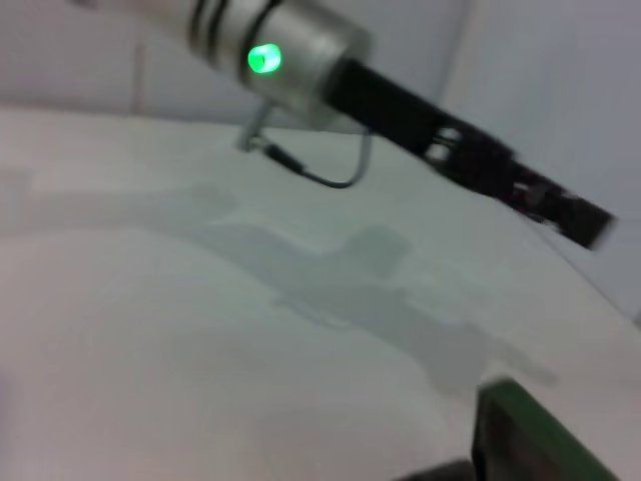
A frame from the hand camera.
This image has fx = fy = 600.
How far is pixel x=7, y=266 located from pixel x=100, y=18? (Unit: centimetres) Reply in plain English.

I'd say 29.6 cm.

How far are pixel x=226, y=291 and pixel x=464, y=330 from each other? (Unit: centimetres) Reply in plain English.

18.4 cm or so.

I need to know if pixel x=92, y=189 is closer than 100 cm to the camera. Reply YES or NO.

YES

is pixel x=464, y=330 closer than 30 cm to the camera
Reply YES or NO.

NO

Say how far pixel x=310, y=194 is from pixel x=92, y=189. (Unit: centimetres) Reply in plain English.

Best guess: 19.9 cm.

